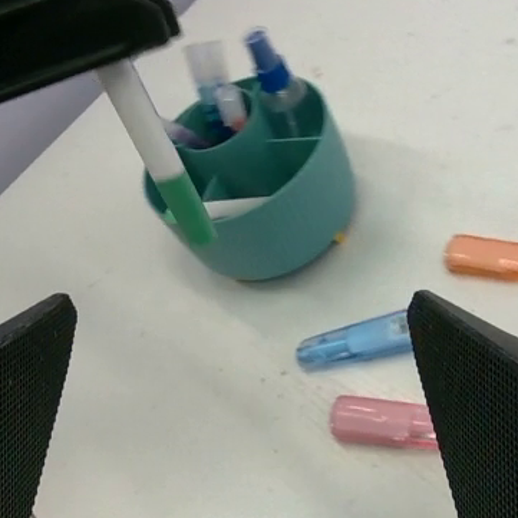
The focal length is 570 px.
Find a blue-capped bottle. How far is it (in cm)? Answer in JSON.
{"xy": [284, 91], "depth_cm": 38.5}
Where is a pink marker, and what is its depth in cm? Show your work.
Position in the image: (360, 421)
Endpoints: (382, 445), (386, 401)
Size in pixels = √((386 - 382)² + (445 - 401)²) = 44 px
Actual size ≈ 2.5 cm
Depth = focal length · actual size / size in pixels = 570 · 2.5 / 44 = 32.4 cm
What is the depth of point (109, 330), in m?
0.483
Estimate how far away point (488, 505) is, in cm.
10.1
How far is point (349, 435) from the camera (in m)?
0.333
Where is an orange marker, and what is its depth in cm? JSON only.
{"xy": [495, 259], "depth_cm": 35.8}
